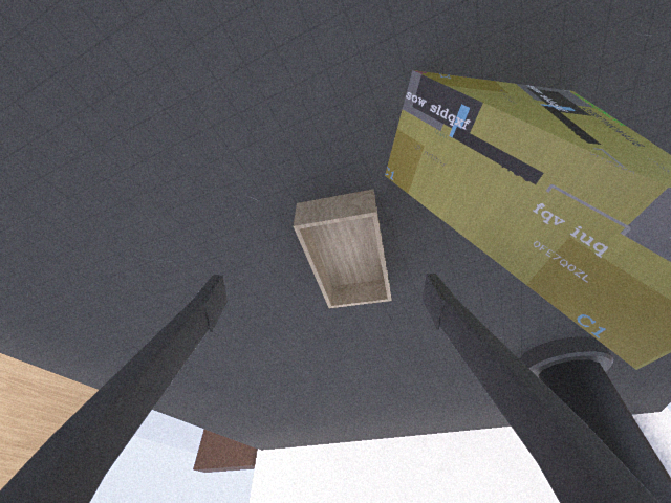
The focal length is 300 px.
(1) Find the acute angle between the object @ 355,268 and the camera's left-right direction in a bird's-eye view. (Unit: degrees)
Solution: 77 deg
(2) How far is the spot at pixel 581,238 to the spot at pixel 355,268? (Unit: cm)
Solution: 15.6 centimetres
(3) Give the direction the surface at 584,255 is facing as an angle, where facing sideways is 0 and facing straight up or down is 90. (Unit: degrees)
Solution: 35 deg
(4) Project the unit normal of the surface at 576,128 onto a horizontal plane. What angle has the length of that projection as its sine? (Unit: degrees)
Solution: 90 deg
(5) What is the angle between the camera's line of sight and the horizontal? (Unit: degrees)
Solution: 44 deg
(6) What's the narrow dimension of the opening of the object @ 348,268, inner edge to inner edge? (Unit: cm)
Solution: 4.6 centimetres
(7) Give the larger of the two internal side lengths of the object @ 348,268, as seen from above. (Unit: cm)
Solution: 8.8 centimetres
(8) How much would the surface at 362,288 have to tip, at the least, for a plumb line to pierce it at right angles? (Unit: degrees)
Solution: 90 deg
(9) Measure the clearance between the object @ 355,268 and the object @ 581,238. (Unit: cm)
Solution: 1.2 centimetres
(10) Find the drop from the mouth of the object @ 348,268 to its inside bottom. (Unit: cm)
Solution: 2.1 centimetres
